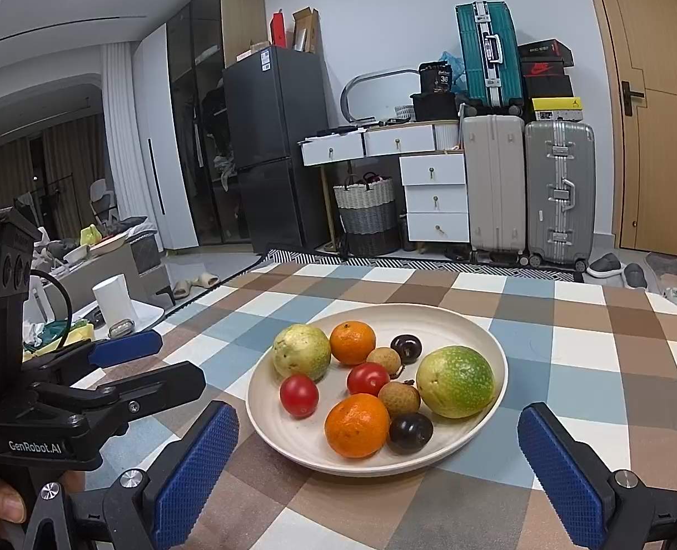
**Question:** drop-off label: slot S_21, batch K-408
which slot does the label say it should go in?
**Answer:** S_21

**Question:** Is the gap between the camera and the surface at <427, 124> smaller than 70 cm?
**Answer:** no

**Question:** Along the viewing direction, how far away is the surface at <194, 441> (cm)?
**Answer:** 8 cm

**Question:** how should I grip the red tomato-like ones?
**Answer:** Close gently around the sides with light force so the skin doesn't split.

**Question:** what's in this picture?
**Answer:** A gripper is held over a checked tablecloth with a plate of mixed fruit on it, in a room with suitcases, drawers and a dark fridge behind.

**Question:** Could you estimate how far the checked tablecloth at <613, 350> is from the camera (cm)?
**Answer:** 23 cm

**Question:** I need to know if the cream plate at <441, 320> is closer than 20 cm to the camera.
**Answer:** no

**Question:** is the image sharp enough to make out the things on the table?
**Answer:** Yes, clear and evenly lit

